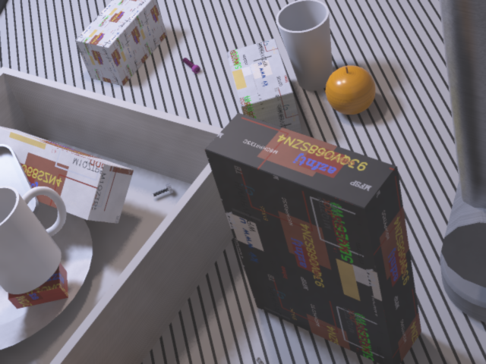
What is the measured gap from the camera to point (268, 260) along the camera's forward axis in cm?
109.6

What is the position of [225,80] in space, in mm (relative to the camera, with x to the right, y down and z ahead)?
(-26, -148, 1495)

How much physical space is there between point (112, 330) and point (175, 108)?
454mm

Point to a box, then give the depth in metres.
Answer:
(121,39), 1.504 metres

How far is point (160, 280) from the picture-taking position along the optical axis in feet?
3.825

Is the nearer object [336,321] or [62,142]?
[336,321]

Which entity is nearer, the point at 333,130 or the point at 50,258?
the point at 50,258

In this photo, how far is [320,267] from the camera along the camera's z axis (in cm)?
103.7

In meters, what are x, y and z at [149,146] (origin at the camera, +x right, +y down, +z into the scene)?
(-0.122, -0.046, 1.346)

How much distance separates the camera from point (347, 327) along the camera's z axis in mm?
1094

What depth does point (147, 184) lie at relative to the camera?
1.374 metres

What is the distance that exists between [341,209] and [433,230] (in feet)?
1.037

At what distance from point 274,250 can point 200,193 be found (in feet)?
0.505

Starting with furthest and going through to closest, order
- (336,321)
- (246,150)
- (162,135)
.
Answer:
(162,135), (336,321), (246,150)

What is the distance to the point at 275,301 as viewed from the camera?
1156 mm

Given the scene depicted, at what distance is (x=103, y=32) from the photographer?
151.0 cm

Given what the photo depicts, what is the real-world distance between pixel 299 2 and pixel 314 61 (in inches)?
3.27

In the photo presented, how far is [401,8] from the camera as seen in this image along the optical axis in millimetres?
1525
